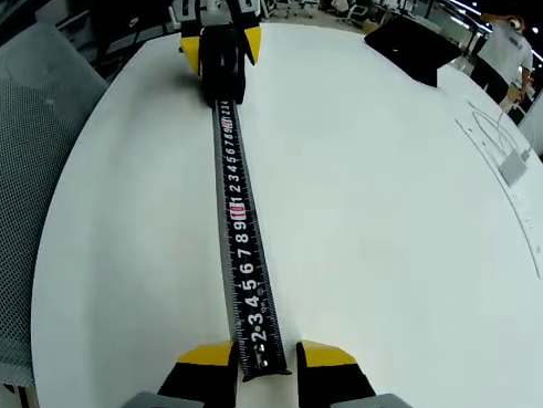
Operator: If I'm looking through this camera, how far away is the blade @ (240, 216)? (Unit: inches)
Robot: Approximately 6.0in.
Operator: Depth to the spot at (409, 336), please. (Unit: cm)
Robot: Approximately 12.4cm.
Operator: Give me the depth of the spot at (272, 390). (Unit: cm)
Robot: Approximately 10.3cm.
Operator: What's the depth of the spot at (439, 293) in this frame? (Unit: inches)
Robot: Approximately 5.6in.
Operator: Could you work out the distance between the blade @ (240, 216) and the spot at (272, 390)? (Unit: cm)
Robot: Approximately 11.2cm.
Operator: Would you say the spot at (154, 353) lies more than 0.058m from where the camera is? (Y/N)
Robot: Y.
